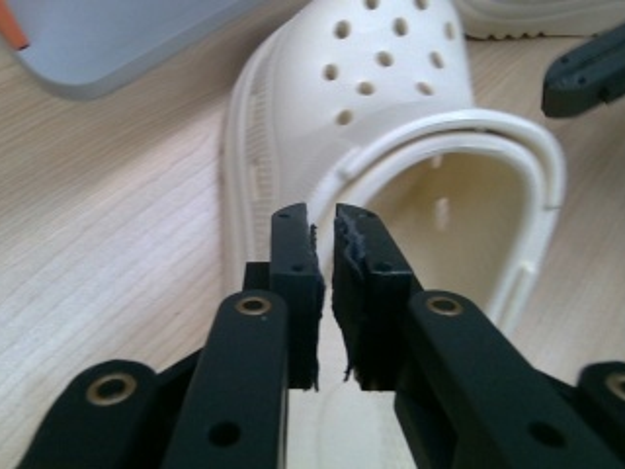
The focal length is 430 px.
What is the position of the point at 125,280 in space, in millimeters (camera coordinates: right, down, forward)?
(-80, 20, 176)

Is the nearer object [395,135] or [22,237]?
[395,135]

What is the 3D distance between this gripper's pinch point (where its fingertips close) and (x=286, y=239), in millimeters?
20

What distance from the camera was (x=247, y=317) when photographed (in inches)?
2.80

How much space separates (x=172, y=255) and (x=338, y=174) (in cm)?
9.3

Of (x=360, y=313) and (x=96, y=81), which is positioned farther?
(x=96, y=81)

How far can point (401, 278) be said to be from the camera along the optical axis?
0.264 ft

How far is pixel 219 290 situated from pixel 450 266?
0.110 meters

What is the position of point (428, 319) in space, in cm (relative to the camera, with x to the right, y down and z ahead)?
(1.9, 1.4, 7.1)

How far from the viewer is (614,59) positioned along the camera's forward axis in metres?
0.181

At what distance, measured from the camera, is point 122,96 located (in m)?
0.201

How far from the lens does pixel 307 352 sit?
0.083 m

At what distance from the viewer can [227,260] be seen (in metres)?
0.194

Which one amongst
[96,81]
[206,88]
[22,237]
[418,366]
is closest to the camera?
[418,366]

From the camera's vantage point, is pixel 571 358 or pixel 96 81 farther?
pixel 571 358

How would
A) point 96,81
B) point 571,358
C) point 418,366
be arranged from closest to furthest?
point 418,366
point 96,81
point 571,358

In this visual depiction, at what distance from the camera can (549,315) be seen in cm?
24.6

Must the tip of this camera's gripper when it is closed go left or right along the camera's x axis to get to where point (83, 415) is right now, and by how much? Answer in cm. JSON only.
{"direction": "left", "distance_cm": 3.1}

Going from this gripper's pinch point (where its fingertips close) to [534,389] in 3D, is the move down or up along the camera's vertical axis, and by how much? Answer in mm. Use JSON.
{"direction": "down", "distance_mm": 18}

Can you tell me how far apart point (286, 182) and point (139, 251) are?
0.075m

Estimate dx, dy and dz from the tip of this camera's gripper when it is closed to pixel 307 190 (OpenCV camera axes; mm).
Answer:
(-3, -17, 30)

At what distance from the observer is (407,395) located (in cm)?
7.7

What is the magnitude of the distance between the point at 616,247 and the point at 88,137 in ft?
1.026

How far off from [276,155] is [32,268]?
0.111 meters

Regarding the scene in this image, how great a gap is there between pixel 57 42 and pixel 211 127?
0.265 feet

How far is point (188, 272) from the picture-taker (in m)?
0.186

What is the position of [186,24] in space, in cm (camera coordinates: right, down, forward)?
(-6.6, -10.9, 21.6)
